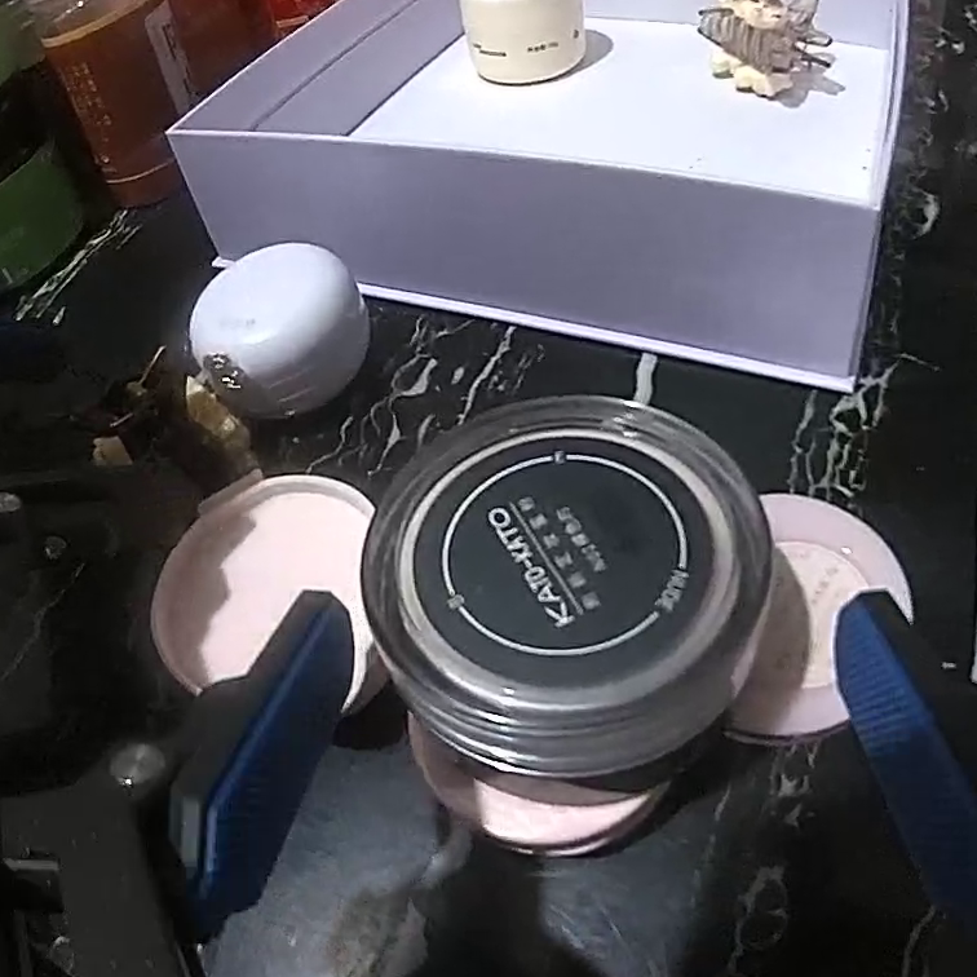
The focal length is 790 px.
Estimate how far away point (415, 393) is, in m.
0.219
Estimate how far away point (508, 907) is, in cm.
12.8
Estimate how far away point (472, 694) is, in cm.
10.7
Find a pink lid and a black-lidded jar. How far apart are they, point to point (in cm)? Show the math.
Pink lid: at (252, 593), depth ≈ 15.8 cm
Black-lidded jar: at (569, 567), depth ≈ 12.0 cm
Difference in the image plane ≈ 7.3 cm
Depth difference = 15.8 − 12.0 = 3.8 cm
Straight-line distance = √(difference in the image plane² + depth difference²) = √(7.3² + 3.8²) = 8.2 cm
